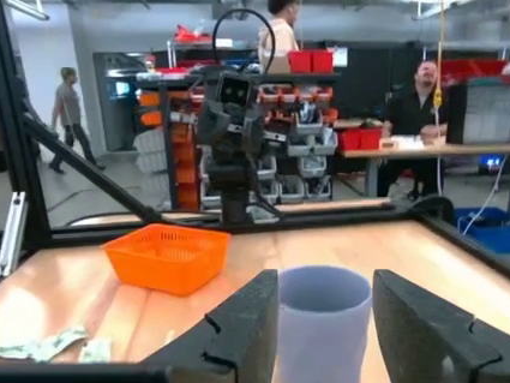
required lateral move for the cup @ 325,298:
Right.
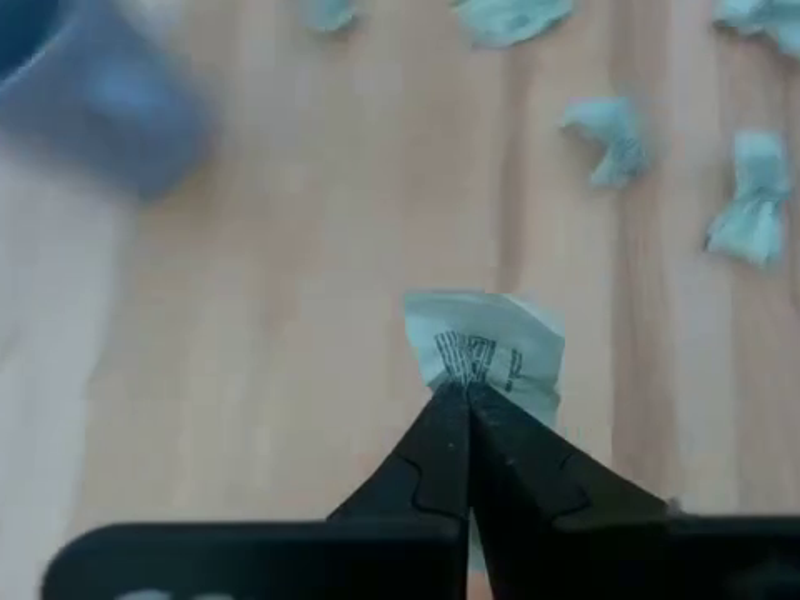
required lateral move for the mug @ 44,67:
Left.
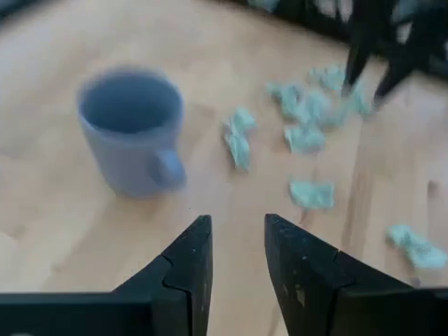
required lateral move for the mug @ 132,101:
Left.
